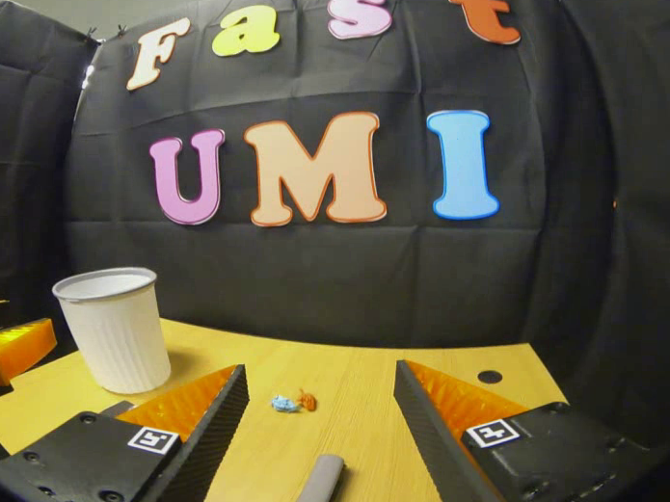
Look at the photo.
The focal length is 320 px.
Which of pixel (181, 265) and pixel (328, 105) is the camera farther from?
I think pixel (181, 265).
Which of pixel (305, 164) and pixel (198, 319) is the camera farther from?
I think pixel (198, 319).
How far do you reckon pixel (181, 265) is from pixel (417, 113)? Use inches.
That's roughly 29.3 inches.
distance from pixel (305, 164) to pixel (328, 105)? Use inches.
6.5 inches or so.
Pixel (315, 209) — depth? Use inches.
Somewhere near 26.9 inches.
depth from camera for pixel (238, 36)
Use inches.
It's roughly 24.0 inches from the lens.
If I drew a straight line from pixel (238, 36) to pixel (198, 319), how long would it be? Use inches.
About 36.1 inches apart.
